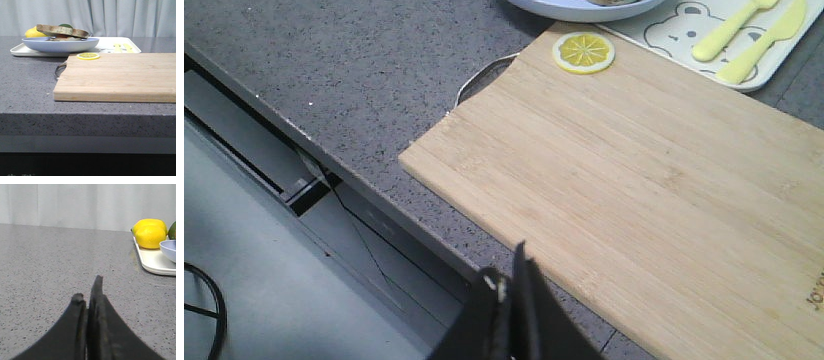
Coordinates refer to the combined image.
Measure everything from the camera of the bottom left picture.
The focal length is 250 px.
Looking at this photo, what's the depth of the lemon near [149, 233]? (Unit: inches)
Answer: The depth is 22.4 inches.
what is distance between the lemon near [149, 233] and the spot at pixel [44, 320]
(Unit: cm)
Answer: Close to 35.4 centimeters.
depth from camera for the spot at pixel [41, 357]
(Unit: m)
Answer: 0.068 meters.
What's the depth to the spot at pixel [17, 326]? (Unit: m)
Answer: That's 0.298 meters.
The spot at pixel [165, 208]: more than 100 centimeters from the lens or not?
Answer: no
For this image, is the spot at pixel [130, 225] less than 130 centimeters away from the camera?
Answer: yes
